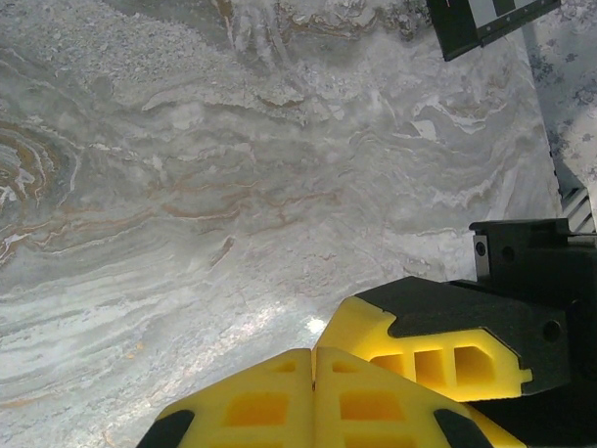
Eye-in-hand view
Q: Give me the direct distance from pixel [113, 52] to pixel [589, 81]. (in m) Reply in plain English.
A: Measured in 3D, the distance from pixel [113, 52] to pixel [589, 81] is 0.546 m.
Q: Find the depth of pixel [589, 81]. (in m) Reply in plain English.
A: Measured from the camera, pixel [589, 81] is 0.479 m away.
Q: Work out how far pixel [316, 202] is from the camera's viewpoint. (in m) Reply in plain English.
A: Pixel [316, 202] lies at roughly 0.307 m from the camera.
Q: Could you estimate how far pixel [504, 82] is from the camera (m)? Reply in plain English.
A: Relative to the camera, pixel [504, 82] sits at a depth of 0.446 m.
